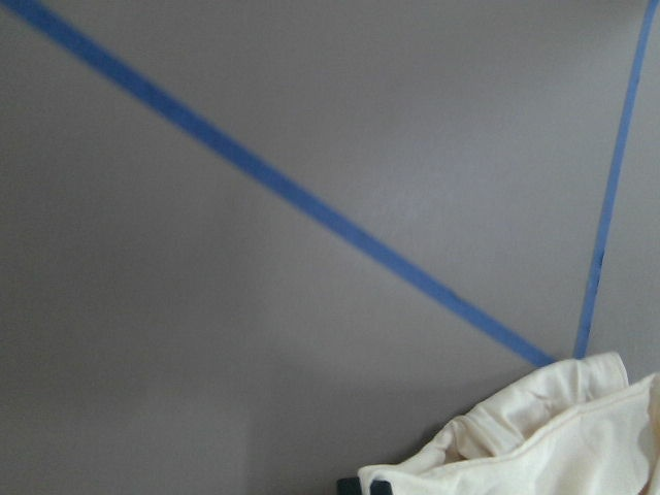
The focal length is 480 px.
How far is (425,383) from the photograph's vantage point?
0.762 feet

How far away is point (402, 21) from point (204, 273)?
184mm

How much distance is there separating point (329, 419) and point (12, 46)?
0.640 ft

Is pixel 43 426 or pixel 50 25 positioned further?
pixel 50 25

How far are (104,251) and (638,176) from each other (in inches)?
14.05

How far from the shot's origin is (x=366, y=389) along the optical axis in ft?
0.717

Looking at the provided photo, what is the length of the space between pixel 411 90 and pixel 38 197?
190 mm

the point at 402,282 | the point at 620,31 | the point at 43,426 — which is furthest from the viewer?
the point at 620,31

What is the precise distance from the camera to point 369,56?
258 mm

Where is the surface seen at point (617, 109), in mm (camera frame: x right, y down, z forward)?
(211, -104, 353)

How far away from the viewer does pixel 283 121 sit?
22.7 centimetres

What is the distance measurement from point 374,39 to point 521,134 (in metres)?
0.111

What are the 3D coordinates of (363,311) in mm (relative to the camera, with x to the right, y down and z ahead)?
(15, 29, 224)

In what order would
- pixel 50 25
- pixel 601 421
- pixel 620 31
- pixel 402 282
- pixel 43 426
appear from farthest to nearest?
pixel 620 31 > pixel 601 421 > pixel 402 282 > pixel 50 25 > pixel 43 426

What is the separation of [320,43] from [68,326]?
0.175m

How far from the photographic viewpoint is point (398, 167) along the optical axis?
25.0cm

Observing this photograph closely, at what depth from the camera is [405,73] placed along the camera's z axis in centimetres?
26.7

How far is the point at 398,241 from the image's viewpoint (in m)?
0.239

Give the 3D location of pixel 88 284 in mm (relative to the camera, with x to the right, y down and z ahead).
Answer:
(-91, 13, 179)

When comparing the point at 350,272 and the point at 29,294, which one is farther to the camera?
the point at 350,272

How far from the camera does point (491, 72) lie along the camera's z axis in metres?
0.298

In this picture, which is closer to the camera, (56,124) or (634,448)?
(56,124)

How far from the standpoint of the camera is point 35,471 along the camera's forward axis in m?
0.162
